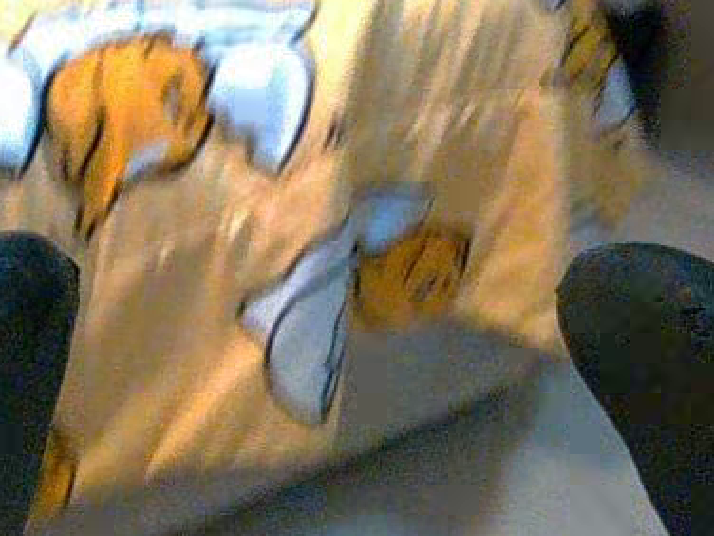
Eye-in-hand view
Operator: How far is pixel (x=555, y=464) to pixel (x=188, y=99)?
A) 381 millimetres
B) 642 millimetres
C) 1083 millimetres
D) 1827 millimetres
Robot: B
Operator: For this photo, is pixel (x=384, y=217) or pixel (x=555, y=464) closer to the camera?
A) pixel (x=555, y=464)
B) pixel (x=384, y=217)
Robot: B
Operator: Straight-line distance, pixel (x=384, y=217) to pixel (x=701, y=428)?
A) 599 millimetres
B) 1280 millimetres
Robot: A
